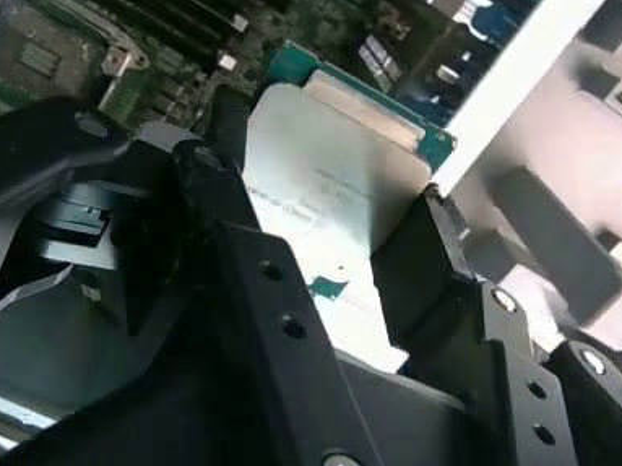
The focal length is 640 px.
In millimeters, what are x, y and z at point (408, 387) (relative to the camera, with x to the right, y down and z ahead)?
(13, 21, 90)

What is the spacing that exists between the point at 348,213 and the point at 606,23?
273mm

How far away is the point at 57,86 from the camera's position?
351mm

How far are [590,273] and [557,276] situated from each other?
2.2cm

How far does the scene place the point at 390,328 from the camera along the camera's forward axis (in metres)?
0.14

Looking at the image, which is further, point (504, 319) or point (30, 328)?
point (30, 328)

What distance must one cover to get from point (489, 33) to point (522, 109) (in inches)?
6.49

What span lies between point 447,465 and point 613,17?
0.33m

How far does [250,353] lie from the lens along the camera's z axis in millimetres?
72

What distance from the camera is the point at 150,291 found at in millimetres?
103

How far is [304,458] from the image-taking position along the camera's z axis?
62mm

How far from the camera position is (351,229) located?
5.87 inches

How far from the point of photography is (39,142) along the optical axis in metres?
0.09

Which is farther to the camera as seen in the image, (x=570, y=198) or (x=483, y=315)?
(x=570, y=198)

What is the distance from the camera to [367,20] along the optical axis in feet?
1.15

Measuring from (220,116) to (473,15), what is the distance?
0.490 ft

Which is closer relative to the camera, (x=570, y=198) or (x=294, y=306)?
(x=294, y=306)

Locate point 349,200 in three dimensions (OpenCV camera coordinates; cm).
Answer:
(0.9, -0.7, 14.5)

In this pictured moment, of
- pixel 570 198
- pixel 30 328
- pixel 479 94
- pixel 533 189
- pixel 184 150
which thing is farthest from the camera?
pixel 570 198

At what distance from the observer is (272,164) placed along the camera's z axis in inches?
5.49

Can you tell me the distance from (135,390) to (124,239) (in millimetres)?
40

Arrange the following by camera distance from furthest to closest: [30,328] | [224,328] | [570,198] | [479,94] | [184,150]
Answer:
[570,198] > [30,328] > [479,94] > [184,150] > [224,328]

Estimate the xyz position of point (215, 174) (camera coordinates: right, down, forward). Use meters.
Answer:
(-0.016, -0.010, 0.107)
